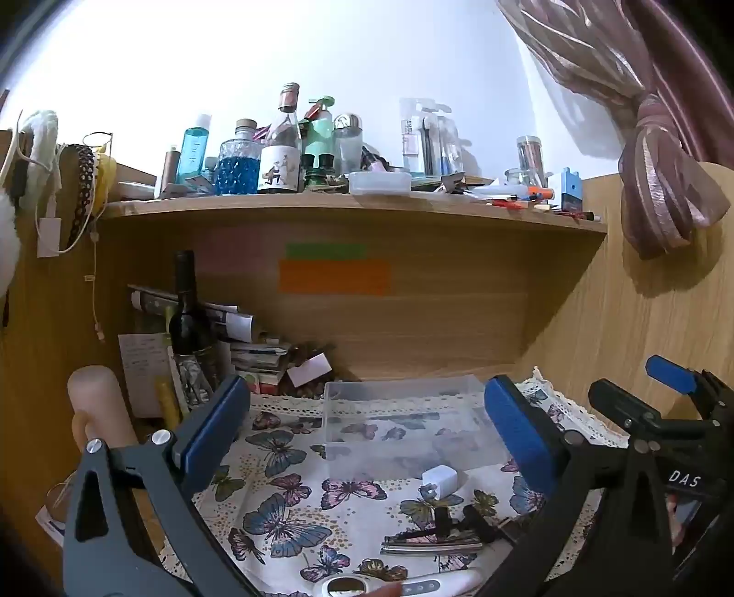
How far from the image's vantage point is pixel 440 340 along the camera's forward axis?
549mm

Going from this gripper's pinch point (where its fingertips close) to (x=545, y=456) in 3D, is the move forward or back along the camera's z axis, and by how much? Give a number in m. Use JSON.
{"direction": "back", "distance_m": 0.072}

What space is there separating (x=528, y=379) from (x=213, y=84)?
3.056 feet

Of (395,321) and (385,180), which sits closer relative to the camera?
(385,180)

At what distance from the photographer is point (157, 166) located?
17.06 inches

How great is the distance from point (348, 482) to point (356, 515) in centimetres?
5.4

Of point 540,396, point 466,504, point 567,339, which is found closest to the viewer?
point 466,504

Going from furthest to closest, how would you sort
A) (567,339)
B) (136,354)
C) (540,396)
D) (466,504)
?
(540,396), (567,339), (136,354), (466,504)

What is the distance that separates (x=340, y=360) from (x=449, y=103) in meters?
0.583

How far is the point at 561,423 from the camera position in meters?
0.380

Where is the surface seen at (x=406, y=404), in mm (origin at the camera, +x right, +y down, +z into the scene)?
(69, 191, 473)

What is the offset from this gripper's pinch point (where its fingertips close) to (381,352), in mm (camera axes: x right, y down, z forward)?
(28, 73, 409)

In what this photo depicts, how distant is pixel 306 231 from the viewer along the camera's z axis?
0.484m

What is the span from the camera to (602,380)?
0.122 metres

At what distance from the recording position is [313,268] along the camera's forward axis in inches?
19.61

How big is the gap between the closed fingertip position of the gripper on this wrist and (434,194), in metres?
0.229

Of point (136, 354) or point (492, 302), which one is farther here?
point (492, 302)

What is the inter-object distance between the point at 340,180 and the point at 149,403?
0.451 m

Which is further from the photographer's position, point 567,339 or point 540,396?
point 540,396

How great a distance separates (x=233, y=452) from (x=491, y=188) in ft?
1.700

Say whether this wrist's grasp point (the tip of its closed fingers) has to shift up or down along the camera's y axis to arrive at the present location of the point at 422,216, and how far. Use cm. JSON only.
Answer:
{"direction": "up", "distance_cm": 13.5}

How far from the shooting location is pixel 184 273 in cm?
31.0

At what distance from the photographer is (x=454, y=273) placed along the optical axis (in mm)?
528

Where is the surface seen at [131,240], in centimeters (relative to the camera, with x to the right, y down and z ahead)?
(-39.1, -9.3, 34.0)

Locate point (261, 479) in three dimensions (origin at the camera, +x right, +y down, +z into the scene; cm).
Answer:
(-13.5, 23.2, 28.8)

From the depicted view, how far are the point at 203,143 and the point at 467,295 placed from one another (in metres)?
0.552

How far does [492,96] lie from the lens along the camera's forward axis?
1.590 feet
